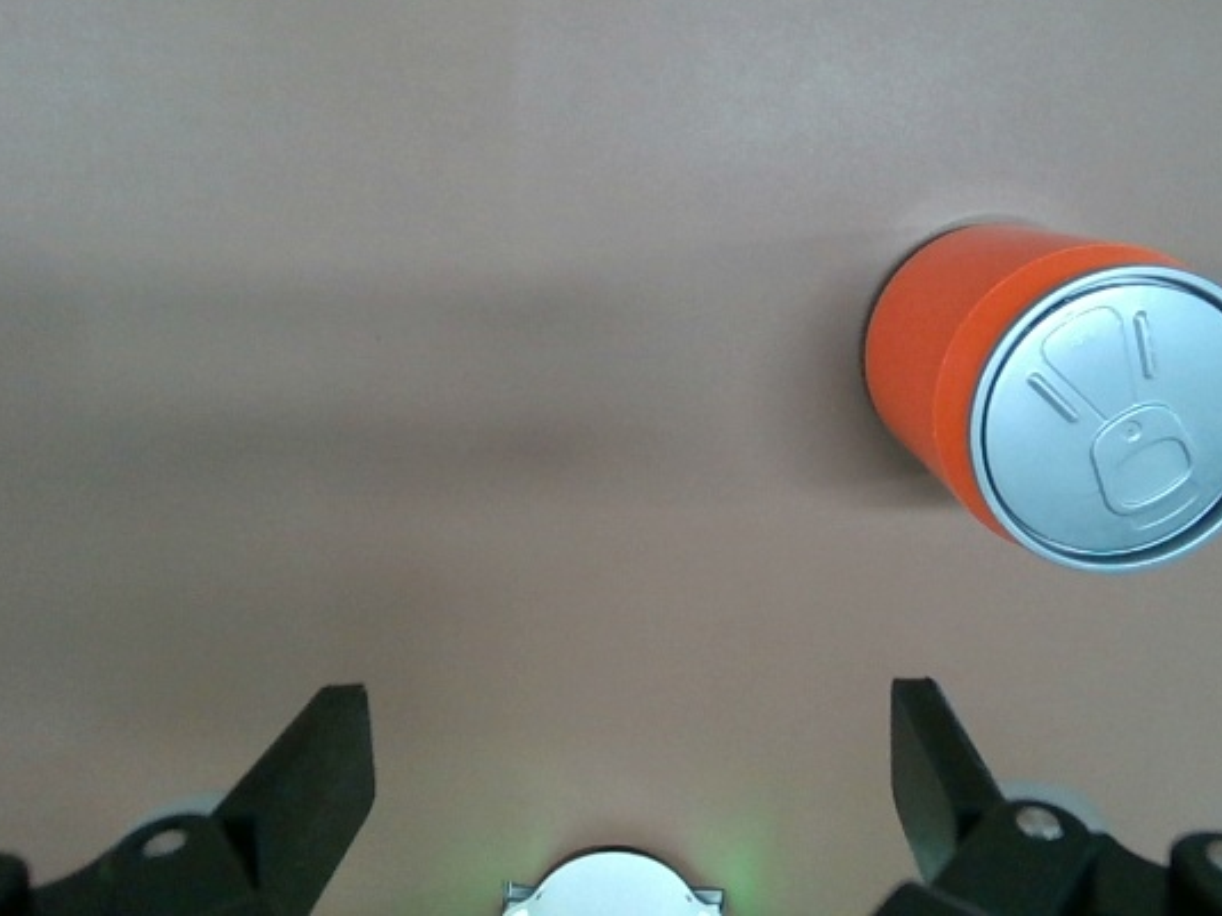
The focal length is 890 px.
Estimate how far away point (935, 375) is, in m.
0.490
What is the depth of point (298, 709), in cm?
70.2
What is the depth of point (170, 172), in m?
0.608
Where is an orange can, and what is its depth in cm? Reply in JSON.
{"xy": [1079, 384], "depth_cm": 44.4}
